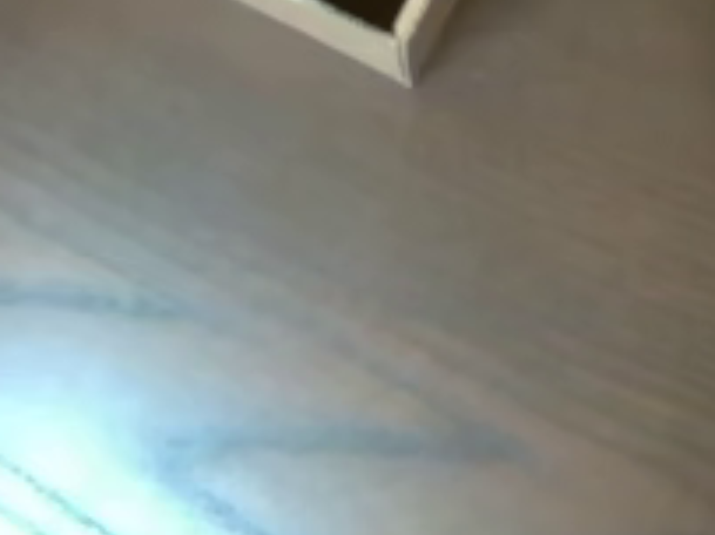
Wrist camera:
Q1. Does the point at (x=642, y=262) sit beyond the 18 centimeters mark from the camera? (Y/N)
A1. Y.

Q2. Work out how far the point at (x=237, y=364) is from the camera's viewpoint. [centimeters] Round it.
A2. Approximately 37 centimeters.

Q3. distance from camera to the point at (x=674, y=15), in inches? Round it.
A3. Approximately 14 inches.

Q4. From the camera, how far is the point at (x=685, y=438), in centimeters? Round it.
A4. Approximately 36 centimeters.

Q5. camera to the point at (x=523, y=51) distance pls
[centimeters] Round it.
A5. Approximately 36 centimeters.

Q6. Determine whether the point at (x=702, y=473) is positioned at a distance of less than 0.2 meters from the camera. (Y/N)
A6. N.

